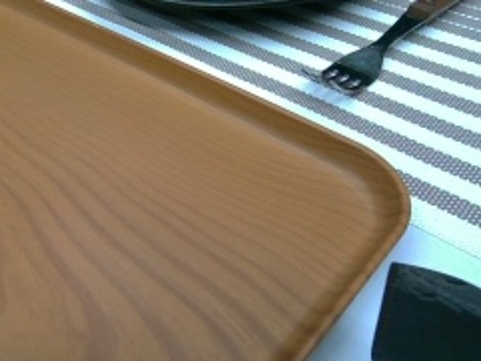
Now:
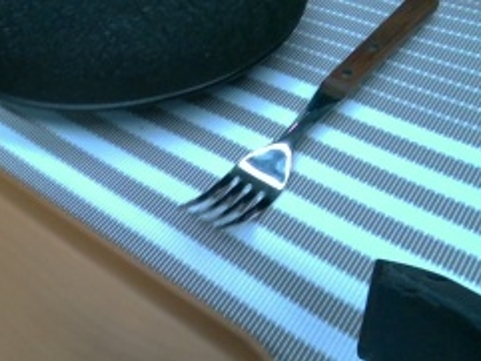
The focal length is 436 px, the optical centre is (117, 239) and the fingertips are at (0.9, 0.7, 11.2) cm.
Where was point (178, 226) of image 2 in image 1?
[289, 97]
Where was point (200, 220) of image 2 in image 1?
[307, 95]
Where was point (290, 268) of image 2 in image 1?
[386, 127]
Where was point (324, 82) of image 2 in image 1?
[409, 8]
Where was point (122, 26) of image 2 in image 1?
out of view
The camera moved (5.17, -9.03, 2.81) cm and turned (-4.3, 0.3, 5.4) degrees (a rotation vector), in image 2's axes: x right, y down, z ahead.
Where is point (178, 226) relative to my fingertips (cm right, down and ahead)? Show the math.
Same point in image 1: (289, 97)
Lens distortion: small
Without the rotation = (289, 97) rotated by (4.3, -0.3, -5.4) degrees = (275, 44)
Disparity in y = 44 - 226 = -182 px
Pixels from centre = 44 - 239 = -195 px
Depth = (focal length · move down - pixels from centre · move ahead) / disparity = (436 · (-9.03) - (-195) · 2.81) / (-182) = (-3937.08 - (-547.95)) / (-182) = -3389.13 / (-182) = 18.6 cm
Right of the camera = (x - centre x) · depth / focal length = (178 - 117) · 18.6 / 436 = 2.6 cm
Down from the camera = (y - centre y) · depth / focal length = (226 - 239) · 18.6 / 436 = -0.6 cm
From the fingertips = (right, down, depth) - fingertips = (2.6, -0.6, 18.6) - (0.9, 0.7, 11.2) = (1.7, -1.3, 7.4) cm
Would closing now pinch that exact spot? no
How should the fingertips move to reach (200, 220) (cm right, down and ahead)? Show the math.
Same point in image 1: (307, 95)
Lens distortion: small
Without the rotation = (307, 95) rotated by (4.3, -0.3, -5.4) degrees = (294, 40)
Disparity in y = 40 - 220 = -180 px
Pixels from centre = 40 - 239 = -199 px
Depth = (focal length · move down - pixels from centre · move ahead) / disparity = (436 · (-9.03) - (-199) · 2.81) / (-180) = (-3937.08 - (-559.19)) / (-180) = -3377.89 / (-180) = 18.8 cm
Right of the camera = (x - centre x) · depth / focal length = (200 - 117) · 18.8 / 436 = 3.6 cm
Down from the camera = (y - centre y) · depth / focal length = (220 - 239) · 18.8 / 436 = -0.8 cm
From the fingertips = (right, down, depth) - fingertips = (3.6, -0.8, 18.8) - (0.9, 0.7, 11.2) = (2.7, -1.5, 7.6) cm
Would closing now pinch that exact spot? no
